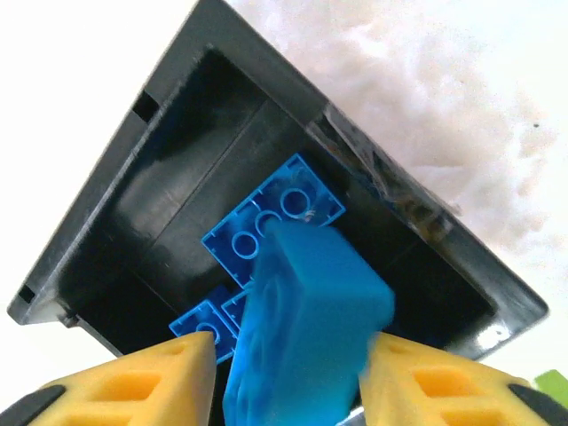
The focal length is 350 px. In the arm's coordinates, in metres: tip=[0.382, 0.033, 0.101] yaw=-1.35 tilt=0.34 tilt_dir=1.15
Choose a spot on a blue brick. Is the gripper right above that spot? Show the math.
Blue brick: pixel (302, 328)
Going straight down, the gripper lands at: (286, 348)
Gap right in the image ≈ 0.007 m
Gap up in the image ≈ 0.015 m
Image right, in the arm's axes = (cos(yaw), sin(yaw)) = (cos(-1.35), sin(-1.35)) = (0.219, -0.976)
Image up, in the arm's axes = (-sin(yaw), cos(yaw)) = (0.976, 0.219)
Move = gap right × image right + gap up × image up = 0.007 × (0.219, -0.976) + 0.015 × (0.976, 0.219) = (0.016, -0.004) m
Goal = tip + move = (0.382, 0.033) + (0.016, -0.004) = (0.398, 0.029) m
Distance to move = √(0.016² + (-0.004)²) = 0.016 m
Lined up (within 0.02 m)? 0.016 < 0.02, so yes
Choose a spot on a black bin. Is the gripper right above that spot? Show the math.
Black bin: pixel (115, 178)
Going straight down, the gripper lands at: (286, 348)
Gap right in the image ≈ -0.057 m
Gap up in the image ≈ 0.043 m
Image right, in the arm's axes = (cos(yaw), sin(yaw)) = (cos(-1.35), sin(-1.35)) = (0.219, -0.976)
Image up, in the arm's axes = (-sin(yaw), cos(yaw)) = (0.976, 0.219)
Move = gap right × image right + gap up × image up = -0.057 × (0.219, -0.976) + 0.043 × (0.976, 0.219) = (0.029, 0.065) m
Goal = tip + move = (0.382, 0.033) + (0.029, 0.065) = (0.411, 0.098) m
Distance to move = √(0.029² + 0.065²) = 0.071 m
Lined up (within 0.02 m)? 0.071 ≥ 0.02, so no
